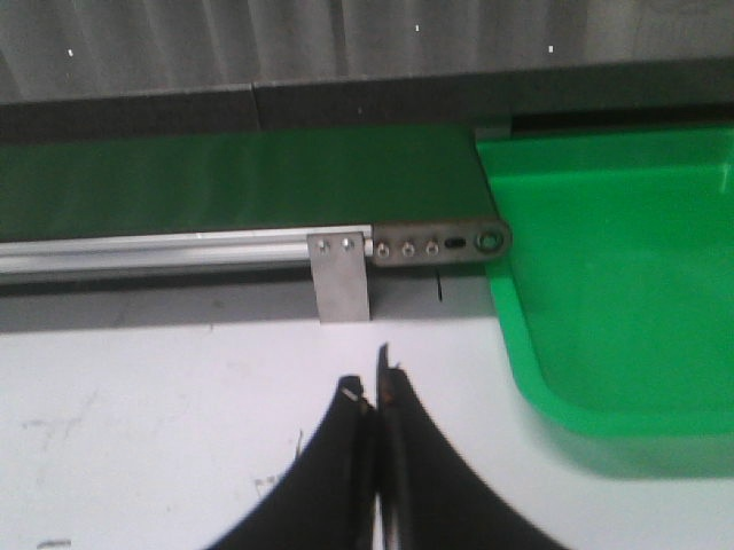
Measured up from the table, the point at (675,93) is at 2.6 in.
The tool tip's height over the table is 6.0 in.
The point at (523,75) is 3.4 in above the table.
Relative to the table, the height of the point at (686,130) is 1.2 in.
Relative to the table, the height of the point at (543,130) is 1.3 in.
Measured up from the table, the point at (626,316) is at 0.0 in.
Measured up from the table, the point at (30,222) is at 2.8 in.
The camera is 9.7 in above the table.
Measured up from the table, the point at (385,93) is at 3.2 in.
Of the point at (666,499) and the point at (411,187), the point at (666,499) is lower.
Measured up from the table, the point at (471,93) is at 3.0 in.
